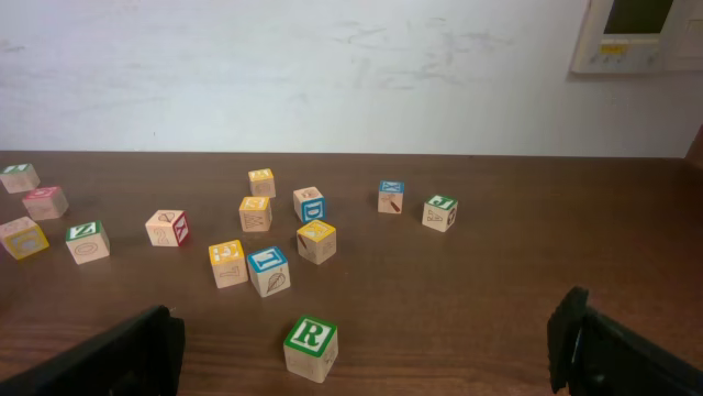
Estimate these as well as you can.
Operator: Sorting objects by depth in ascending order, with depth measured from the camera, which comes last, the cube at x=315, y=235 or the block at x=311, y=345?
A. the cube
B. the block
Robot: A.
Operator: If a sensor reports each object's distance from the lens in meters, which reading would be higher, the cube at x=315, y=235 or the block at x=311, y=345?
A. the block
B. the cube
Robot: B.
